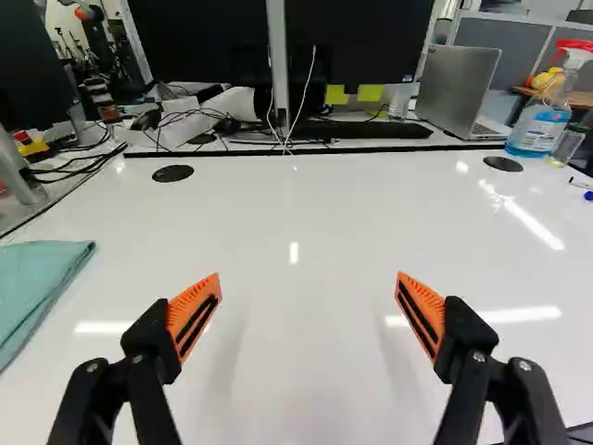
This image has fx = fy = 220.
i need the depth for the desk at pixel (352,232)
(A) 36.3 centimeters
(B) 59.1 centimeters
A
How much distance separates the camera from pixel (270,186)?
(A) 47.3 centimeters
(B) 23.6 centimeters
A
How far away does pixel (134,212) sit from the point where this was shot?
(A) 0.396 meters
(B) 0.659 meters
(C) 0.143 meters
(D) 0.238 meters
A
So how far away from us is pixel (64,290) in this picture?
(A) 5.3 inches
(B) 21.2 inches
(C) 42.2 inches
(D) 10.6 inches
D
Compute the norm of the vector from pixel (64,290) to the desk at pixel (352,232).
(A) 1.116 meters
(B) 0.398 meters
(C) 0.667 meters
B
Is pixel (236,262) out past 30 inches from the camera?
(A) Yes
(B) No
B
